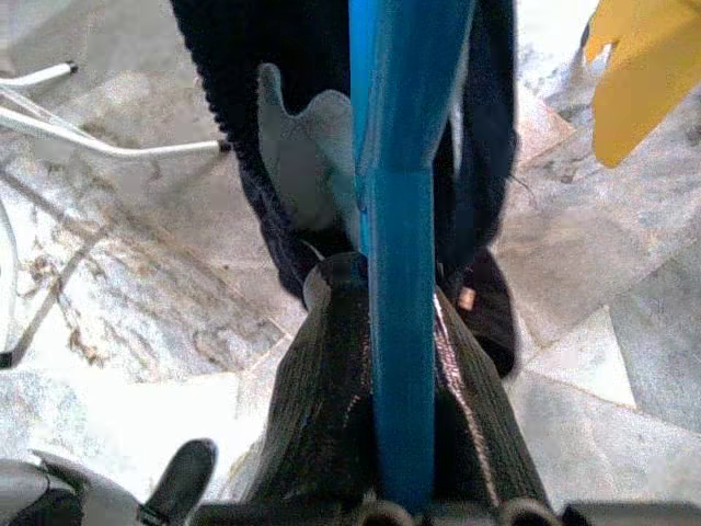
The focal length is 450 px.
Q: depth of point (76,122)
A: 100.1cm.
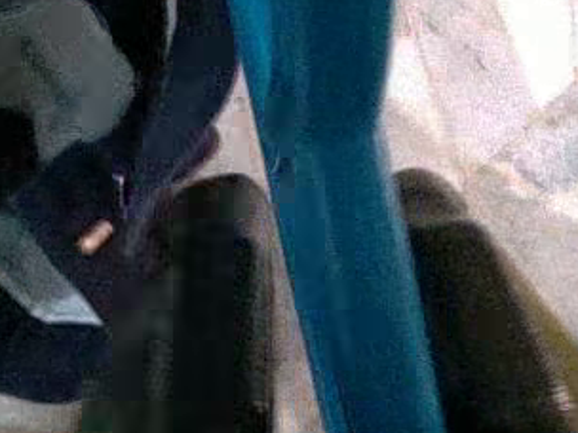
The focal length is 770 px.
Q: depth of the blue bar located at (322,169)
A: 5.9cm.
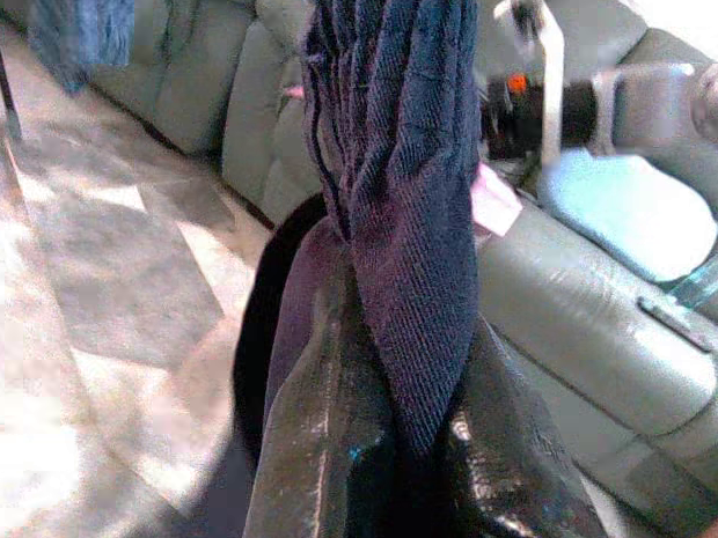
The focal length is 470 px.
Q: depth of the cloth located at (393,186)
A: 6.9cm.
